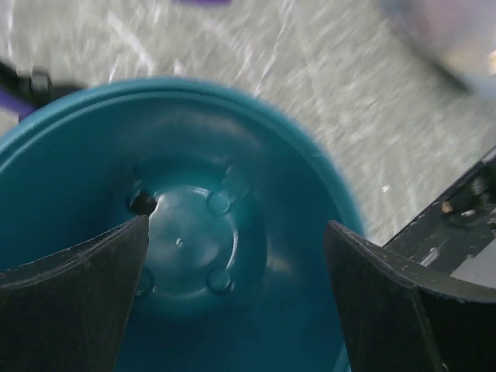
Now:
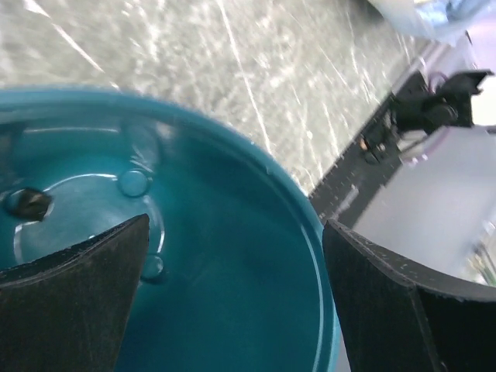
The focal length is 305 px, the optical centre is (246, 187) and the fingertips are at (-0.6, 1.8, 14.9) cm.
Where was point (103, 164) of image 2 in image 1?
[200, 181]
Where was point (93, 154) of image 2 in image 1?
[195, 170]
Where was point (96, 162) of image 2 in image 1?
[195, 178]
